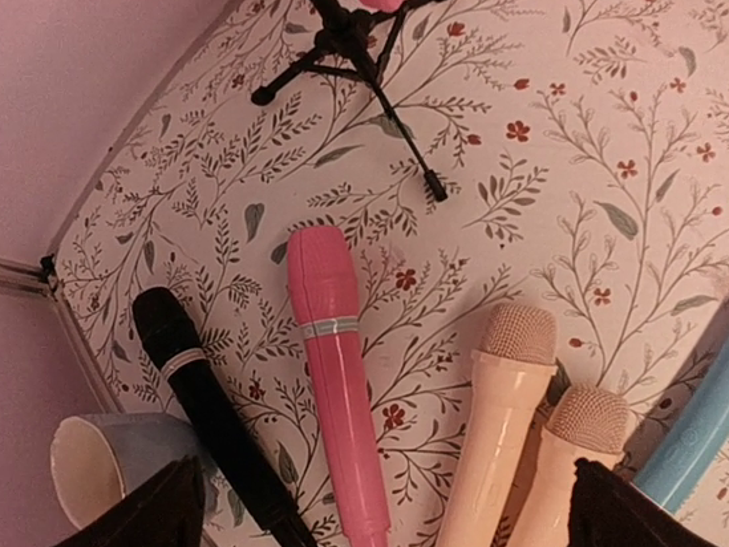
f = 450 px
Carrying the cup to the stand at (343, 36) means a horizontal move to the right in the frame.
The stand at (343, 36) is the target; the vertical direction the pink microphone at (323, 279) needs to travel in the image is up.
To reach the black mic, the pink microphone would have to move horizontally in the image, toward the left.
